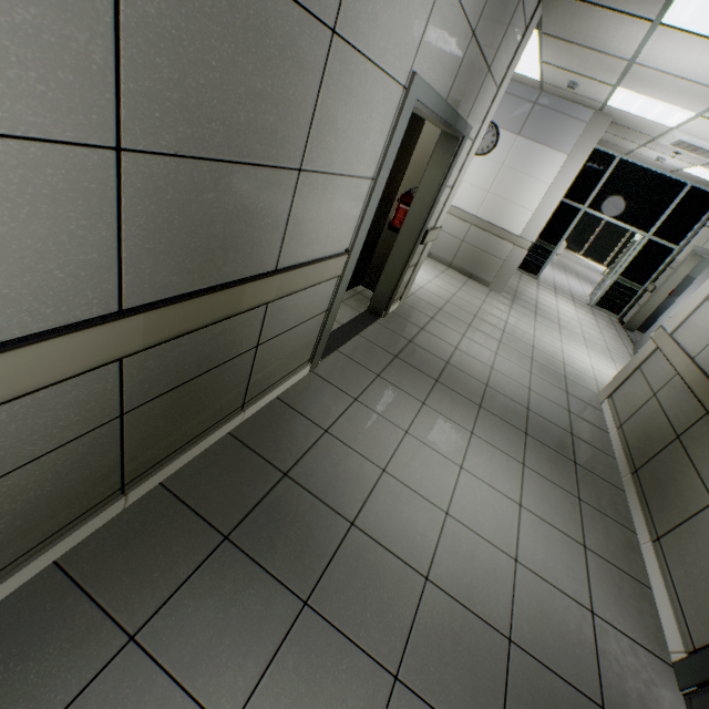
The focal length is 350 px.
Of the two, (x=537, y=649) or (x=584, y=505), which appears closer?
(x=537, y=649)

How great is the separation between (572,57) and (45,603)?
6.44 metres

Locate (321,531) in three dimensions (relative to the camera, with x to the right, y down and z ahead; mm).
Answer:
(-184, 995, 1996)

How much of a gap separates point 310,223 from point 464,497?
6.98 feet

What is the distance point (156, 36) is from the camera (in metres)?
0.84

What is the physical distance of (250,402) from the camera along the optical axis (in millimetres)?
2430

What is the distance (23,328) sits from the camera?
3.05 ft

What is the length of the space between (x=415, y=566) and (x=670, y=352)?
12.4 feet

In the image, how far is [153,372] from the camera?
4.73ft

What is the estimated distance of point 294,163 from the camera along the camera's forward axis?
1.51 m

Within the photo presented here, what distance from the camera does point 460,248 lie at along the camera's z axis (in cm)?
750

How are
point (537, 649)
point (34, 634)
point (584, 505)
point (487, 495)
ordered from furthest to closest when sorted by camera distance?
1. point (584, 505)
2. point (487, 495)
3. point (537, 649)
4. point (34, 634)

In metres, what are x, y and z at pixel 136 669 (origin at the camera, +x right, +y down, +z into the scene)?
(-0.81, 1.18, 1.32)

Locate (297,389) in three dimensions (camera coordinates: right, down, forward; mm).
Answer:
(-463, 283, 2877)

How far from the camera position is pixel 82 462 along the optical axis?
4.48 feet

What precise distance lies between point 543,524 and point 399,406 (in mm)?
1387

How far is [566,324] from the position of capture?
737 centimetres

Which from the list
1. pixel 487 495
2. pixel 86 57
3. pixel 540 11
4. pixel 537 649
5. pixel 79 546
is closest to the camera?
pixel 86 57

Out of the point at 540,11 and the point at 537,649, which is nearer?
the point at 537,649

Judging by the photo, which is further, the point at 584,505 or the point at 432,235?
the point at 432,235

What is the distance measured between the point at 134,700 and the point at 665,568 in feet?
10.6

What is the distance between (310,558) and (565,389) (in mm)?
4201

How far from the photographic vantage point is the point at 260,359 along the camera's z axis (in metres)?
2.21
